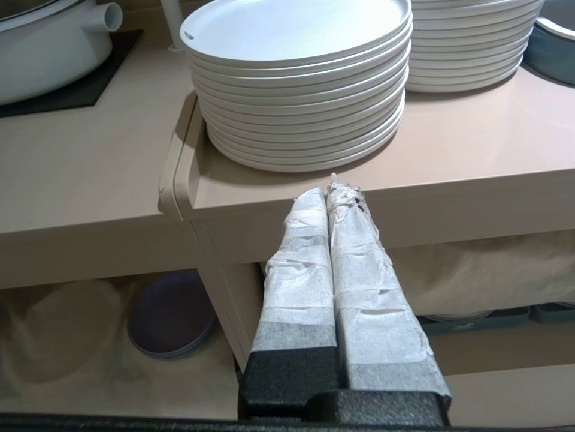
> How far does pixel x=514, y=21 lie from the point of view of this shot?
approximately 17.0 in
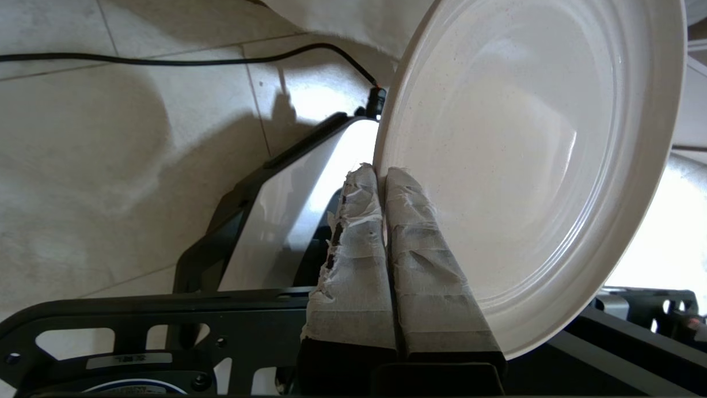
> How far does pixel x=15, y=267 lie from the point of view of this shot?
approximately 20.8 in
